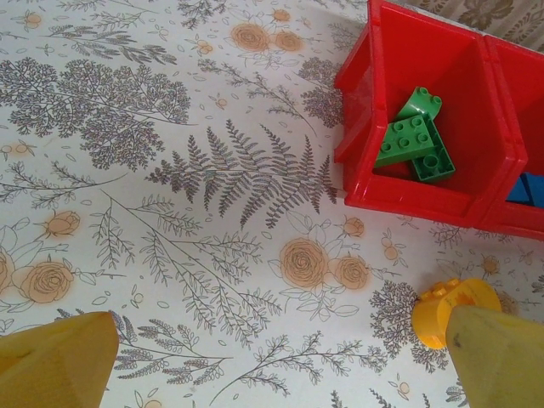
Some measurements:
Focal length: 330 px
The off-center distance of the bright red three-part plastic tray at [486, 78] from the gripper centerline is 7.2 in right.
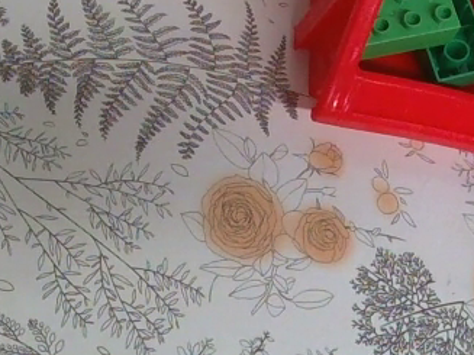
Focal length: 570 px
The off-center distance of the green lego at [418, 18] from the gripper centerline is 4.5 in right.
